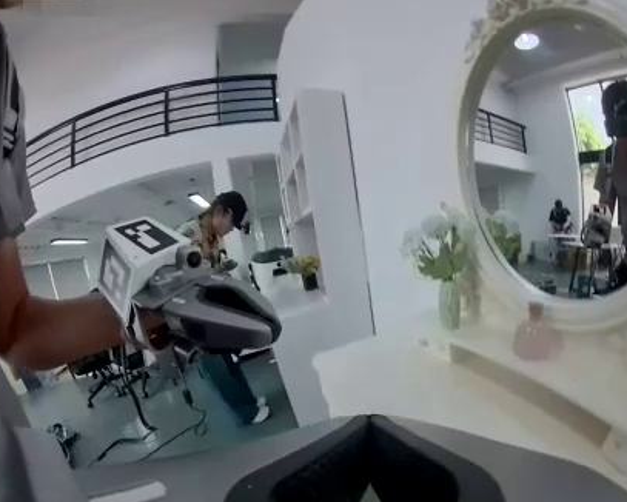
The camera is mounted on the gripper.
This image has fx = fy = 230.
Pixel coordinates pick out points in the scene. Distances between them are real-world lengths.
[INFO] the spot at x=516, y=371 → the spot at x=185, y=137 length: 380.6 centimetres
[INFO] viewer distance to the spot at x=233, y=421: 147.4 centimetres
[INFO] pixel of the pink bottle: x=535, y=334
